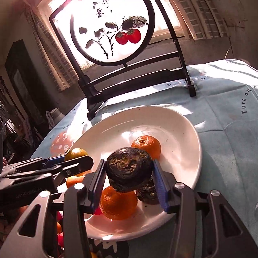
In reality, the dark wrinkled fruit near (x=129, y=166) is 0.043 m wide.
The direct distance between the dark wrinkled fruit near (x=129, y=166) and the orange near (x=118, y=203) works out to 0.046 m.
